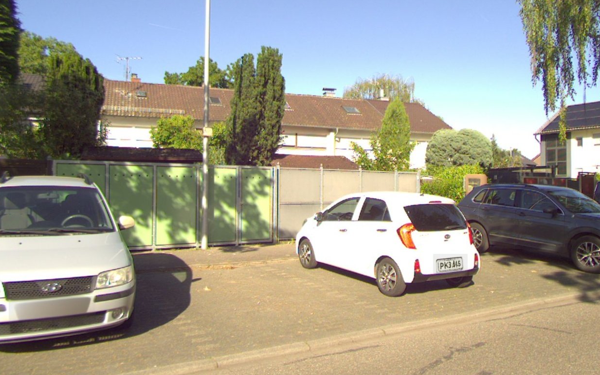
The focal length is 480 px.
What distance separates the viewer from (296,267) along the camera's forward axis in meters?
9.77

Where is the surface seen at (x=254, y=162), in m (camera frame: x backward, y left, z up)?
(-12.97, 1.24, 0.65)

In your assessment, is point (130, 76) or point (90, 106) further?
point (130, 76)

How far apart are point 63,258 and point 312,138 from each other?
94.1ft

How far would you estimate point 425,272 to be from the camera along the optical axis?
688 centimetres

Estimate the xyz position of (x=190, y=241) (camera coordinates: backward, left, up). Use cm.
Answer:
(-1097, 253, -120)

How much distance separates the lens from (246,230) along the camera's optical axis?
1175 cm

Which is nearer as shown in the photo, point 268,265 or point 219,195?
point 268,265

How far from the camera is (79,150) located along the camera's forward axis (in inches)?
484

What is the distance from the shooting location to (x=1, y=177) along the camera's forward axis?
29.8 feet

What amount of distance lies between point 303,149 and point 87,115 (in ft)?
69.7

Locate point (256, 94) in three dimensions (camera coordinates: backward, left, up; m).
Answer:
(-12.63, 1.16, 2.38)

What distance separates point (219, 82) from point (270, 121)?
134 feet

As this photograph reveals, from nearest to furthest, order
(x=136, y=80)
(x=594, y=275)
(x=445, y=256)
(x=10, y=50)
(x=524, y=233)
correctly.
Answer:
1. (x=445, y=256)
2. (x=594, y=275)
3. (x=524, y=233)
4. (x=10, y=50)
5. (x=136, y=80)

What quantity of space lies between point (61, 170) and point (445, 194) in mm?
11370

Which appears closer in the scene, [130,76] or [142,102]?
[142,102]

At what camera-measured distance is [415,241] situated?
6.97 meters

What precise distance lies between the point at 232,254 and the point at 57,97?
18.7 feet

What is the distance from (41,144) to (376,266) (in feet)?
29.1

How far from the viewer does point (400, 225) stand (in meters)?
7.05

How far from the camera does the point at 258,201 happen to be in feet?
39.1

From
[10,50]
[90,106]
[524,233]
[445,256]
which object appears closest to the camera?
[445,256]

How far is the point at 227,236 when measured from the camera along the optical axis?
37.6ft
